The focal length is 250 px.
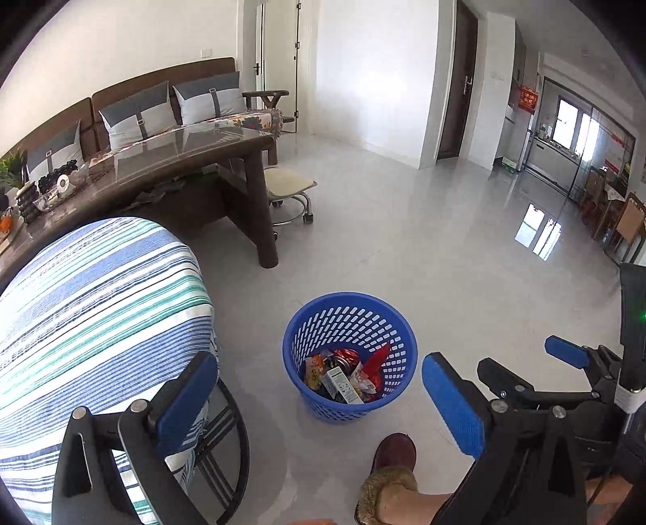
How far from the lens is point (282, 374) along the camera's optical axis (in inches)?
25.25

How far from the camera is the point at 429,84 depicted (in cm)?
136.8

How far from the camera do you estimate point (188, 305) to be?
0.229 meters

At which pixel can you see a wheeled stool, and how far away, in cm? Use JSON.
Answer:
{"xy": [289, 186], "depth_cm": 97.1}

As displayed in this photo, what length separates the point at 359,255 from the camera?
1015 millimetres

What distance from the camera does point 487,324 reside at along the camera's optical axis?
2.539ft

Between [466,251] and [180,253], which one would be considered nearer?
[180,253]

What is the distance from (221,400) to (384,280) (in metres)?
0.694

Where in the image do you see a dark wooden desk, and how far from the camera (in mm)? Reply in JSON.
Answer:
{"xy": [181, 161], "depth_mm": 498}

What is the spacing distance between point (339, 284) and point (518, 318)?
793 millimetres

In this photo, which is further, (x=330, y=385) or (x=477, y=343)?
(x=477, y=343)

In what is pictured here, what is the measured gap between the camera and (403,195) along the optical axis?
4.804 feet

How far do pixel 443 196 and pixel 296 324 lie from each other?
1.577 meters

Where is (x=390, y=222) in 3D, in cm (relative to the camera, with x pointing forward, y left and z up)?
(121.0, -36.7, 28.8)

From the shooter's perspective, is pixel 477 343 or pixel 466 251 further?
pixel 466 251

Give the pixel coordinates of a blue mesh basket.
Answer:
[349, 299]

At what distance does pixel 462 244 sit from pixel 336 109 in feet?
6.526

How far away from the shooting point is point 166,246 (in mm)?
299

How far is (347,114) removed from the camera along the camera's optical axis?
211.1 centimetres

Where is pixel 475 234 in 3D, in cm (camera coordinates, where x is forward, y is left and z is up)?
(122.1, -91.4, 26.2)
